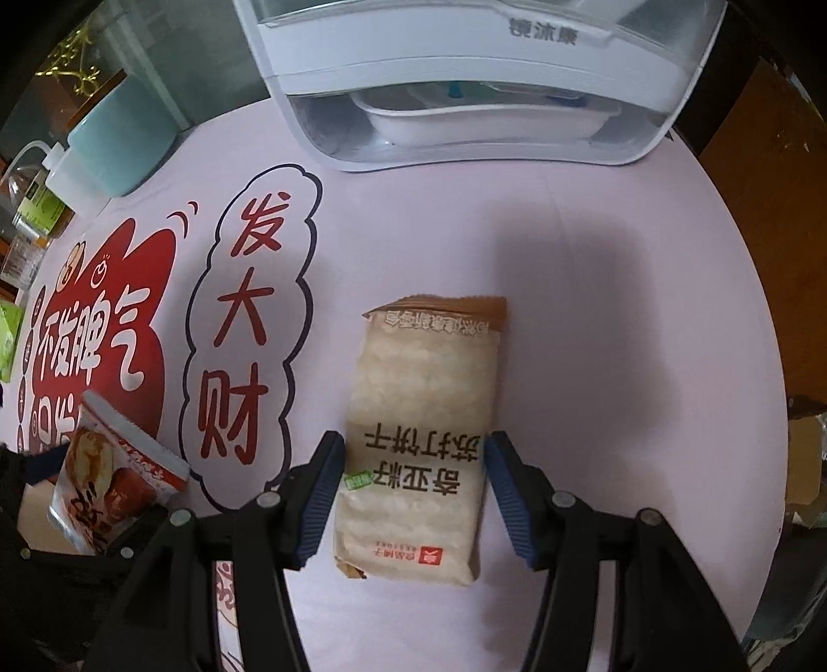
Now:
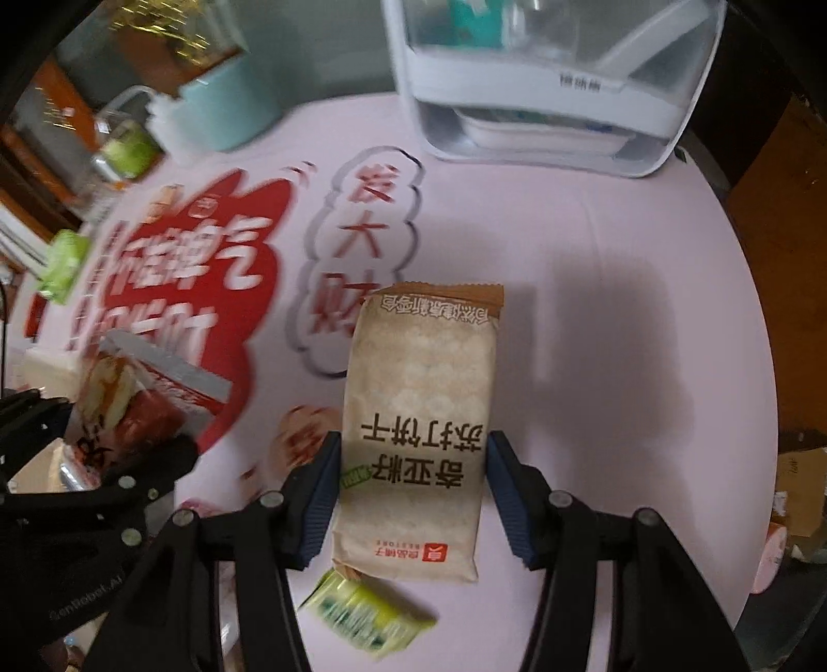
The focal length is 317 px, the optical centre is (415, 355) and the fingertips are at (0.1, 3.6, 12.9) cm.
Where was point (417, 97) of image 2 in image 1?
[288, 93]
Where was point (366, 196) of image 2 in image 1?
[250, 244]
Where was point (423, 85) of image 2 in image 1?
[292, 71]
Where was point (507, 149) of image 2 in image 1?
[438, 144]
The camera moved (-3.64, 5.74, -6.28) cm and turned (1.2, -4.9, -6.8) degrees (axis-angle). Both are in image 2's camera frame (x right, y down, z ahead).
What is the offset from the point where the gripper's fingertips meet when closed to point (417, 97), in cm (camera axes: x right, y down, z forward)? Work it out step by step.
Match in image 1: (288, 93)
Lens distortion: too large to triangulate
Depth by eye ≈ 17.6 cm
Right of the camera ≈ 0.2 cm
Down from the camera ≈ -18.9 cm
From the fingertips = (right, down, depth) - fingertips = (0.2, -18.9, 17.6) - (0.1, 3.6, 12.9) = (0.1, -22.5, 4.7) cm
Would the fingertips close on that exact spot? no
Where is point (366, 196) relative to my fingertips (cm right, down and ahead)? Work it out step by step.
Match in image 1: (250, 244)
Lens distortion: too large to triangulate
Depth by eye ≈ 23.6 cm
Right of the camera ≈ -4.1 cm
Down from the camera ≈ -13.1 cm
From the fingertips = (right, down, depth) - fingertips = (-4.1, -13.1, 23.6) - (0.1, 3.6, 12.9) = (-4.2, -16.7, 10.7) cm
Would the fingertips close on that exact spot? no
